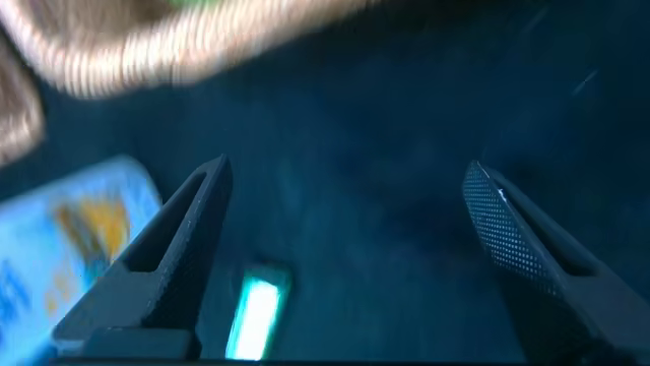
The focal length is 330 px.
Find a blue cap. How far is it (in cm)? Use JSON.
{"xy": [66, 244], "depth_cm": 15.2}
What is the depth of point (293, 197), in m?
0.203
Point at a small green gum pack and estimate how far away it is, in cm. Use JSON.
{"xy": [254, 317], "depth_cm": 22.2}
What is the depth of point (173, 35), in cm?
10.9
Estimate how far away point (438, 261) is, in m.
0.207
